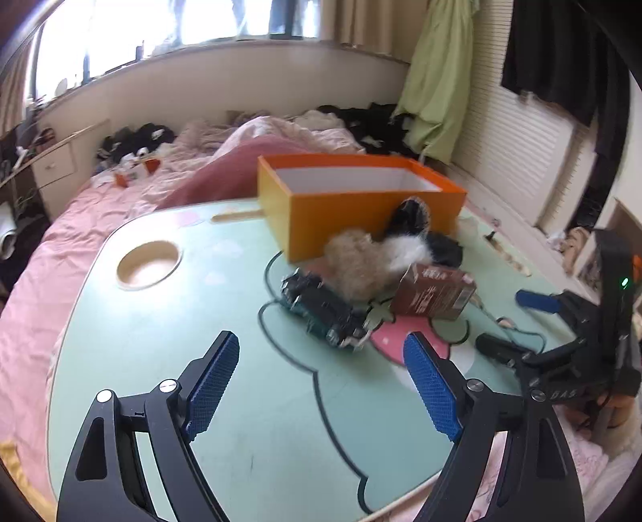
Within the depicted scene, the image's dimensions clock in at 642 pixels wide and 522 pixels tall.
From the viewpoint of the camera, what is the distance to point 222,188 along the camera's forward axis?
327 millimetres

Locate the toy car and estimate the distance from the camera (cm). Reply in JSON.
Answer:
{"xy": [323, 311], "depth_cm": 16.0}

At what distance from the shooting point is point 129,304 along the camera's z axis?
0.546 feet

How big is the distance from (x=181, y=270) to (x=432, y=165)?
1.28m

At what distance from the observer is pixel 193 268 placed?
21.2 cm

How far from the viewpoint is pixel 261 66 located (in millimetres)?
958

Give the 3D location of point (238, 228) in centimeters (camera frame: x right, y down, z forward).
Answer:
(-9.3, -4.7, 26.9)

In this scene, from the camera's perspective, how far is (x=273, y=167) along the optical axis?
0.953 feet

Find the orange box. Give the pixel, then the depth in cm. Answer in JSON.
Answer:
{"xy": [361, 209], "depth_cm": 22.4}

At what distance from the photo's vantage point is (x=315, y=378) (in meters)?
0.14

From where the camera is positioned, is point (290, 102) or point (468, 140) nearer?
point (468, 140)

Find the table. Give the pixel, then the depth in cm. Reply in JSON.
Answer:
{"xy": [168, 321], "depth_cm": 16.2}

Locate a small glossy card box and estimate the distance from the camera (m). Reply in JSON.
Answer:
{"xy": [433, 295], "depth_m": 0.168}

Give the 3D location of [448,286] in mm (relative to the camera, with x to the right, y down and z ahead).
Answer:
(94, 13, 164)

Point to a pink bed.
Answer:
[52,249]

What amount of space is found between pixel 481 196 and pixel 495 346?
1000 millimetres

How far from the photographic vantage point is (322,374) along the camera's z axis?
0.15 m

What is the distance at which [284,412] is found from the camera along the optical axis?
0.412 feet

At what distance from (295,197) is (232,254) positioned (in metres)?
0.09

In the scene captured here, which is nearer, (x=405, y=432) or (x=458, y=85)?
(x=405, y=432)

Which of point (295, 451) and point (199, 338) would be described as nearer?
point (295, 451)

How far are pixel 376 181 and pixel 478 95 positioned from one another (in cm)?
95.2
